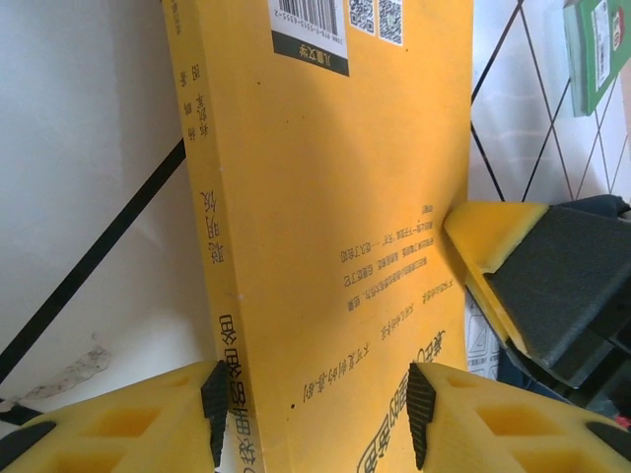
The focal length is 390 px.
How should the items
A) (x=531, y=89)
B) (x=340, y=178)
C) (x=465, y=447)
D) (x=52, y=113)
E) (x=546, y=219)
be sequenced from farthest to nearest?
(x=531, y=89) → (x=546, y=219) → (x=340, y=178) → (x=52, y=113) → (x=465, y=447)

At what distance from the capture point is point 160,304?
10.5 centimetres

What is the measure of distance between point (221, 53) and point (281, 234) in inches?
1.74

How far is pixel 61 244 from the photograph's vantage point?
3.49 inches

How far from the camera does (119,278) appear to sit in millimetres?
98

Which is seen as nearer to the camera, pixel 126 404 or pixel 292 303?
pixel 126 404

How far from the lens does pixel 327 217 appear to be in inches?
4.57

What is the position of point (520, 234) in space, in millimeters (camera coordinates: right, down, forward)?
(77, -2, 144)

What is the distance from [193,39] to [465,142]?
0.478ft

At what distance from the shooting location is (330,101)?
0.377 feet

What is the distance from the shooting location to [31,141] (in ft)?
0.27

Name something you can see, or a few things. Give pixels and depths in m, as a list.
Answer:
- yellow book [335, 246]: 0.119 m
- green book [592, 50]: 0.303 m

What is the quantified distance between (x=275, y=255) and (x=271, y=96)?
40 mm

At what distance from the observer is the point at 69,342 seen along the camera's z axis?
0.299 feet

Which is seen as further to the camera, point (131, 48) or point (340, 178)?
point (340, 178)

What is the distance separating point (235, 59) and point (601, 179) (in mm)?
465

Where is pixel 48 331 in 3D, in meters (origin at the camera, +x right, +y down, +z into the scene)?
(-0.061, 0.021, 0.088)

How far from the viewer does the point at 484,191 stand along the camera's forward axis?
231mm
